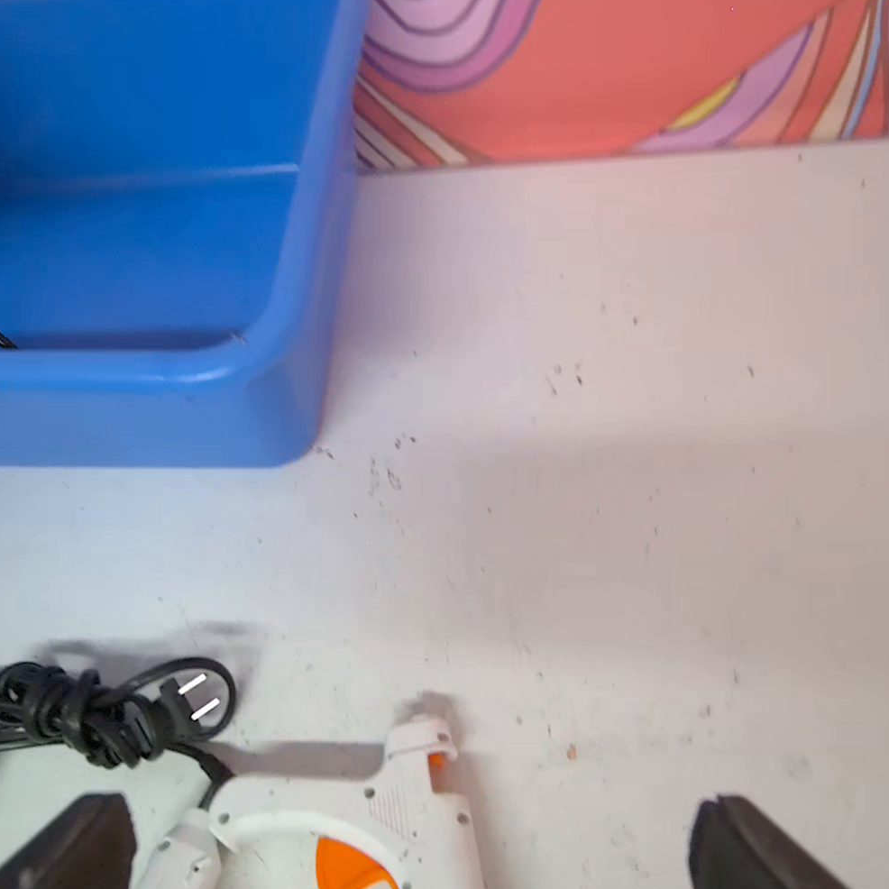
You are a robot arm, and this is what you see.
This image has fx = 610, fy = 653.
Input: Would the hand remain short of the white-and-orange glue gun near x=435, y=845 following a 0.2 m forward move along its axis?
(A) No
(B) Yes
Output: (A)
